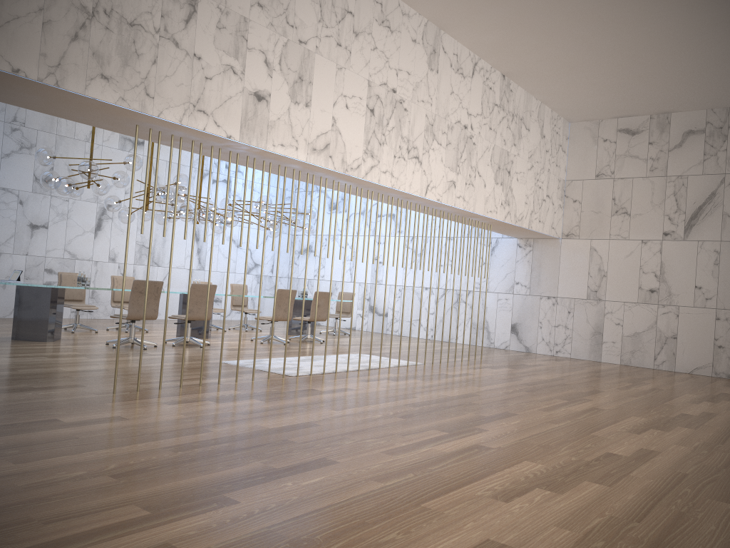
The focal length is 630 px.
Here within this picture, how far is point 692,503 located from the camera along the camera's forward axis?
3.78 m

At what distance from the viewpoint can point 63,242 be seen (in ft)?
43.0

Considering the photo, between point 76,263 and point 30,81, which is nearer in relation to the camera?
point 30,81

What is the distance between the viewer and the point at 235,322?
52.1ft

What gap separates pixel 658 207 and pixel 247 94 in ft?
30.0

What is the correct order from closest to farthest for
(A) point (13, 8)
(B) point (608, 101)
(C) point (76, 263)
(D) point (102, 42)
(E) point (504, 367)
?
(A) point (13, 8) → (D) point (102, 42) → (E) point (504, 367) → (B) point (608, 101) → (C) point (76, 263)

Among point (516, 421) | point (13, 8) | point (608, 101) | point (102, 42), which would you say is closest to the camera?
point (13, 8)

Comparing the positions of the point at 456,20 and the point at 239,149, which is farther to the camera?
the point at 456,20

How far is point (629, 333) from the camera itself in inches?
493

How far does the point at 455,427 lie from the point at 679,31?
6772 millimetres

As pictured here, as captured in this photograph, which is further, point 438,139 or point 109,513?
point 438,139

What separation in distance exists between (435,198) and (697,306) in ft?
19.6

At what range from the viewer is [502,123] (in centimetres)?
1104

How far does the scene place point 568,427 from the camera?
5.79m

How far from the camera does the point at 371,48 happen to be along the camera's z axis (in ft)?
26.2

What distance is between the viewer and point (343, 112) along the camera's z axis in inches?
301

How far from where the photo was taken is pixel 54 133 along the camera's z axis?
12841 mm

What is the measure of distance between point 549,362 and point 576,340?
5.37ft

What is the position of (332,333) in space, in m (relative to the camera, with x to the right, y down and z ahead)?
(-0.76, 1.40, 14.87)

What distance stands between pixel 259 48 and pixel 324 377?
12.6 feet

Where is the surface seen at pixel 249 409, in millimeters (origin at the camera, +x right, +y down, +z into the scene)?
(-1002, 1175, 5470)

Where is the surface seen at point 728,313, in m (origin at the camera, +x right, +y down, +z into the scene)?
(6.63, 0.72, 11.51)

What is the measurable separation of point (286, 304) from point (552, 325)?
5.81m
